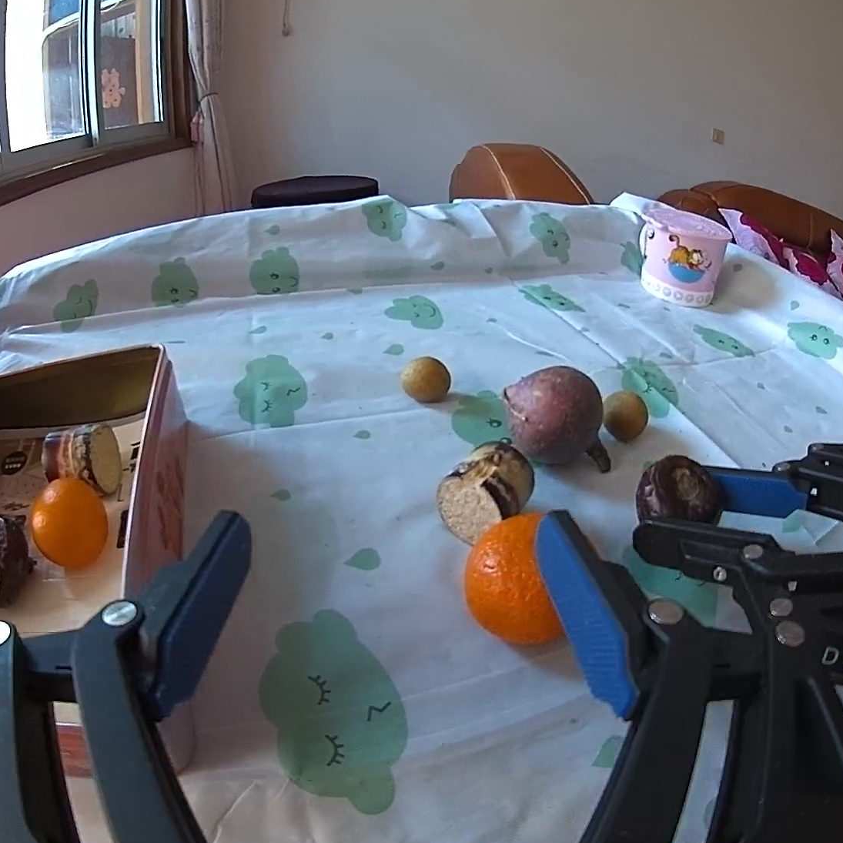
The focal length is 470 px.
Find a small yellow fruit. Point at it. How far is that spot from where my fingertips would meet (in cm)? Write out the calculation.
Where the fingertips would meet: pixel (390, 518), depth ≈ 13.1 cm
Small yellow fruit: pixel (428, 380), depth ≈ 25.8 cm
Ahead = object depth - fingertip depth = 25.8 - 13.1 = 12.7 cm
Right of the fingertips ≈ 2.0 cm
Down from the fingertips ≈ -4.3 cm
Distance = √(ahead² + right² + down²) = √(12.7² + 2.0² + (-4.3)²) = 13.6 cm
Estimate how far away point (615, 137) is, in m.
2.107
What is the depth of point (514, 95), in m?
2.052
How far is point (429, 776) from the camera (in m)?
0.103
